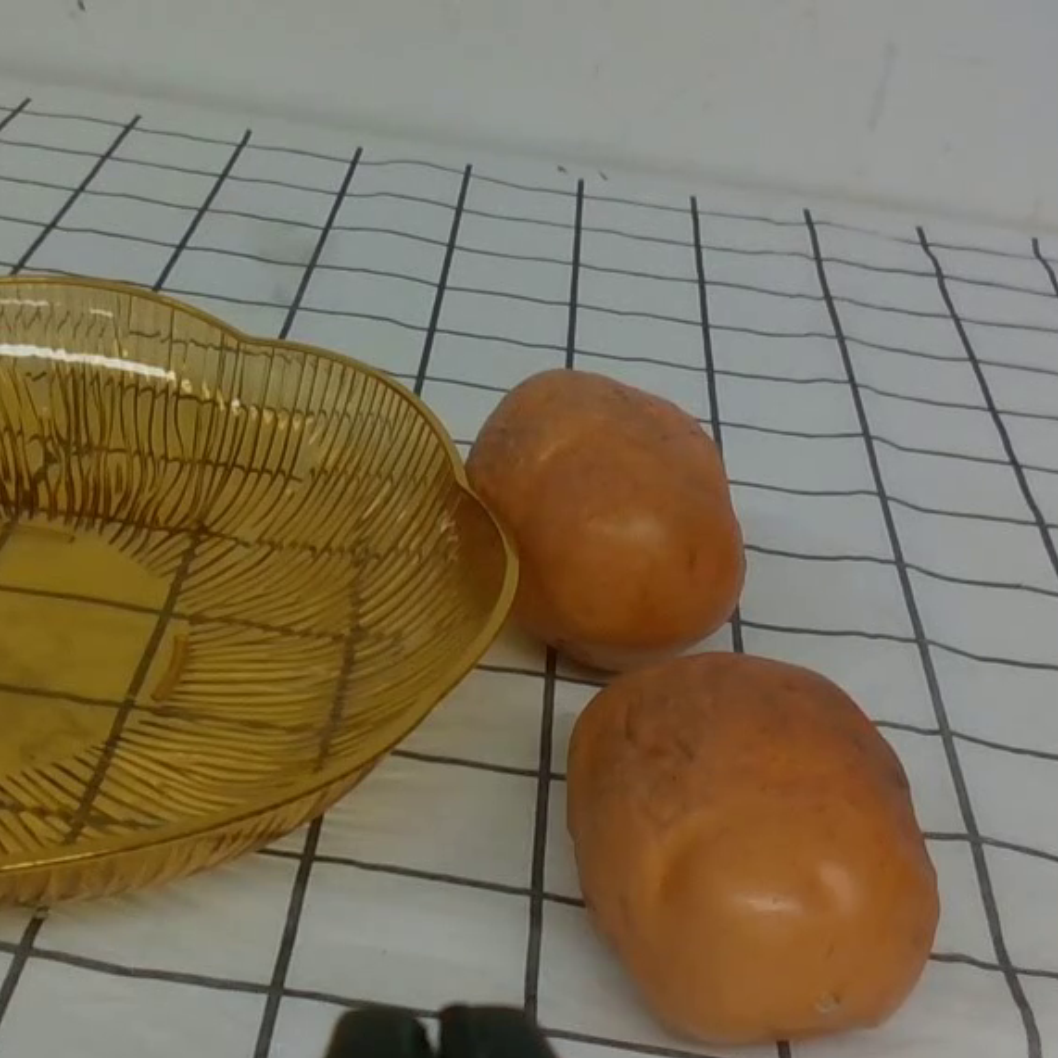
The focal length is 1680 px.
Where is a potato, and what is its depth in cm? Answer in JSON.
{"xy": [753, 858], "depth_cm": 29.5}
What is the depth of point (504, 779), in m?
0.383
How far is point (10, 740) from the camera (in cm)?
37.4
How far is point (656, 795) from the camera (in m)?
0.311
